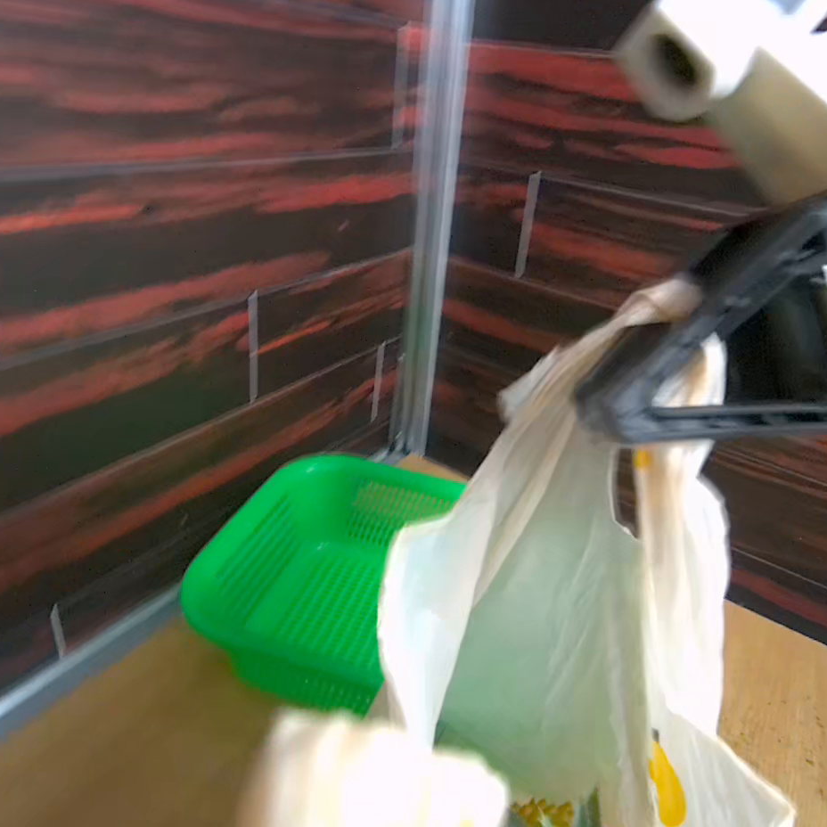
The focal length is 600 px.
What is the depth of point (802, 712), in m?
0.56
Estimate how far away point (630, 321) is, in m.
0.20
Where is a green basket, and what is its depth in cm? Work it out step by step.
Location: (281, 585)
Opposite edges: (258, 688), (355, 457)
Span in pixels = sqrt((355 - 258)^2 + (688 - 457)^2) = 251 px
Actual span ≈ 23.7 cm
Depth = focal length * actual span / span in pixels = 600 * 23.7 / 251 = 56.7 cm
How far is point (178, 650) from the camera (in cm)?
54.5
